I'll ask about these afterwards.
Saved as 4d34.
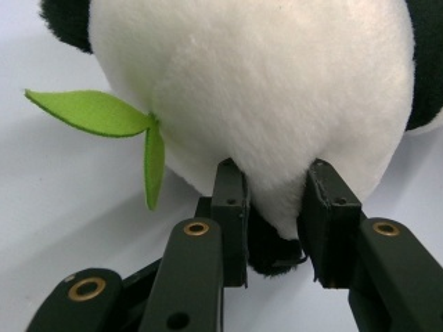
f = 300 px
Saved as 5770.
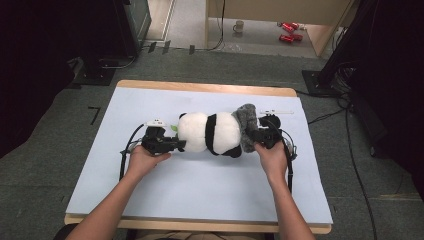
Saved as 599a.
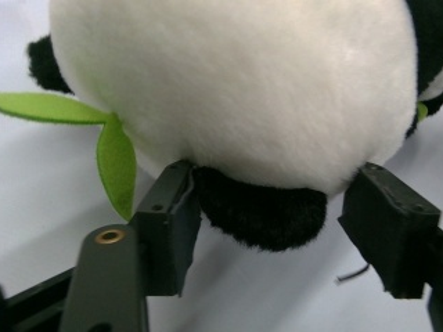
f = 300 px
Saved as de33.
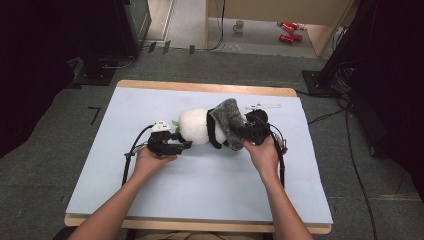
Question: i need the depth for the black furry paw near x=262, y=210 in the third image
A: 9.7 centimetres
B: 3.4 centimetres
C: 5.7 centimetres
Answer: A

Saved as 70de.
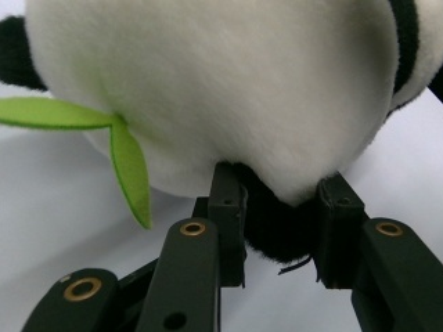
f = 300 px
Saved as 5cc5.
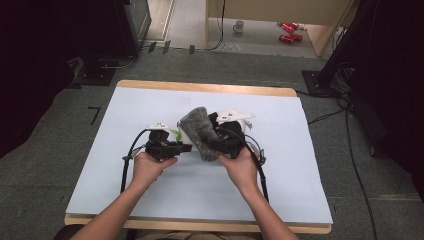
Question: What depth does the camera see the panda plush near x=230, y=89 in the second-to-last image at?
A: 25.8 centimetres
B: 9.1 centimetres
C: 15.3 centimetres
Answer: B

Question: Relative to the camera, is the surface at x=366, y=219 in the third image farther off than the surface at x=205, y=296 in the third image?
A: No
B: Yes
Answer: A

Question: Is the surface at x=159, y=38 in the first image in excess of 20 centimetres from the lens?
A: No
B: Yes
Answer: A

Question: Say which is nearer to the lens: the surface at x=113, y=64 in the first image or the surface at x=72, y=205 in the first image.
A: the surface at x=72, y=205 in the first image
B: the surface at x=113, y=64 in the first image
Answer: B

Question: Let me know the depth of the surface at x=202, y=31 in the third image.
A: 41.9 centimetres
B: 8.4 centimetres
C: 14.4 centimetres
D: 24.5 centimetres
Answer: B

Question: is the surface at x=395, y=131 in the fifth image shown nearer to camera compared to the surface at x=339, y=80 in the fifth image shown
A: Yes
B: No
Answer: B

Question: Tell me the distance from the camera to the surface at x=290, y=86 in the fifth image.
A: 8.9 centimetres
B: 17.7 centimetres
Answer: A

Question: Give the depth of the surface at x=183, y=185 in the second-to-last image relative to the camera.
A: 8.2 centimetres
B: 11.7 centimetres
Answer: B

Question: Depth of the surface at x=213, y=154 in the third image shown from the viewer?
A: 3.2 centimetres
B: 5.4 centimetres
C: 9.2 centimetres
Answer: C

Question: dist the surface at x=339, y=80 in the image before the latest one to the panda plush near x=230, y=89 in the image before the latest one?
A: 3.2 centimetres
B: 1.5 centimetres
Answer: A

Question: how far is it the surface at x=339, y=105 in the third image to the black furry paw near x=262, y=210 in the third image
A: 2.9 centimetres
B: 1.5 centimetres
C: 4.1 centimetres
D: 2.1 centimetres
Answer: C

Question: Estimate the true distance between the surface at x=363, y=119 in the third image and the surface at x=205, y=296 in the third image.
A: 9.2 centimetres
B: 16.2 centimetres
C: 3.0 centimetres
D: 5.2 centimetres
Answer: A

